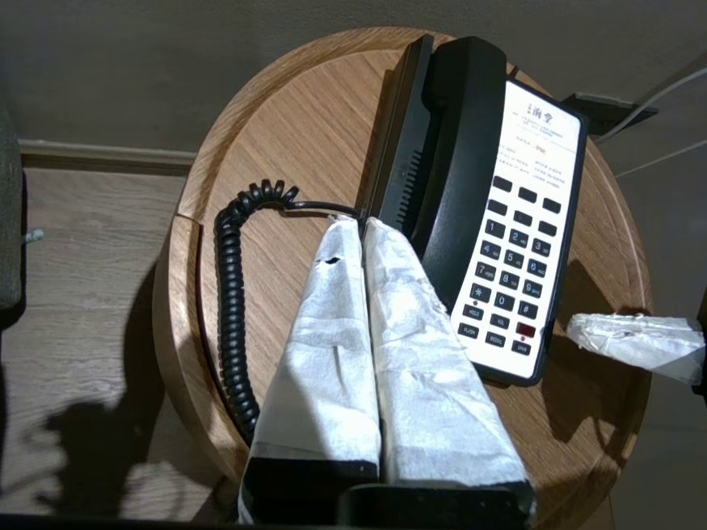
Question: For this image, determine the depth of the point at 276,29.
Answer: 0.504 m

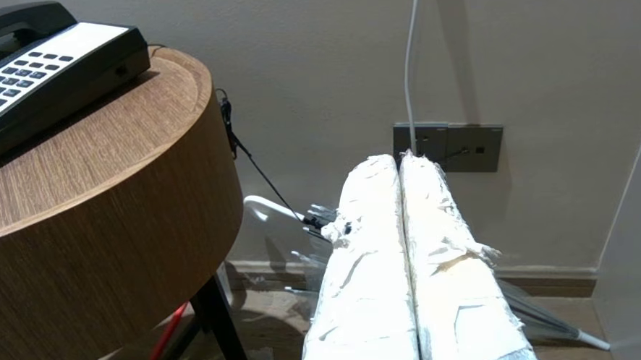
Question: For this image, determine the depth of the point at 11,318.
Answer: 0.368 m

